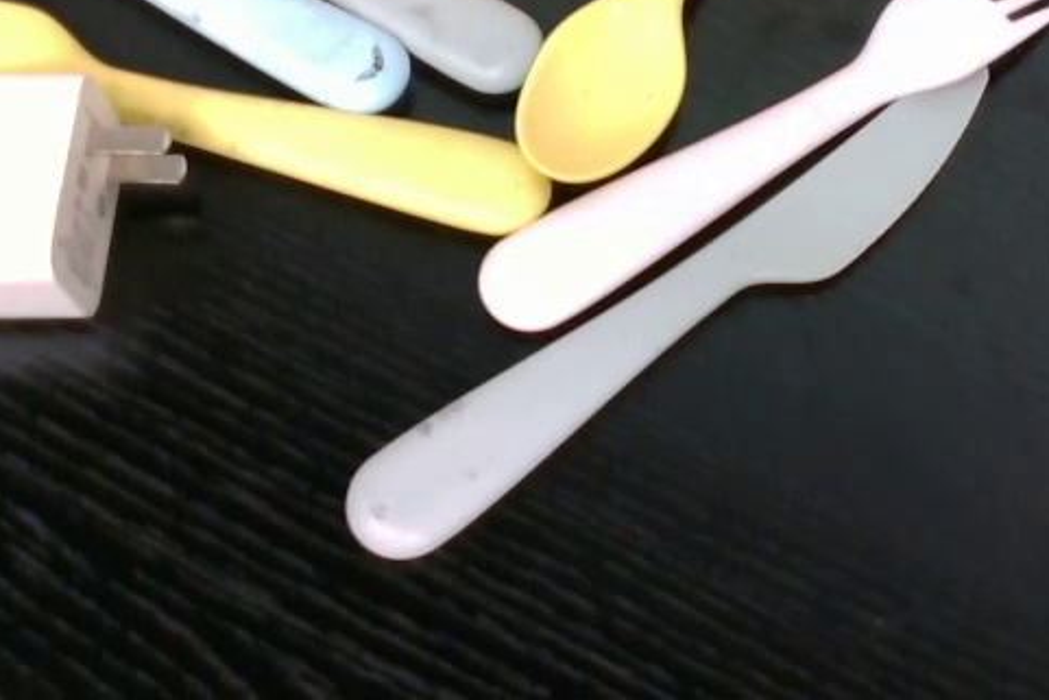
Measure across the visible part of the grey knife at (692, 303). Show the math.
Real size ~ 16.3 cm
Edge pixels: (357, 534), (974, 111)
Size in the image = sqrt((974 - 357)**2 + (534 - 111)**2) = 748 px
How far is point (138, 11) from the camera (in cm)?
30.3
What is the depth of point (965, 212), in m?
0.297
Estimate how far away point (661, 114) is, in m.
0.295
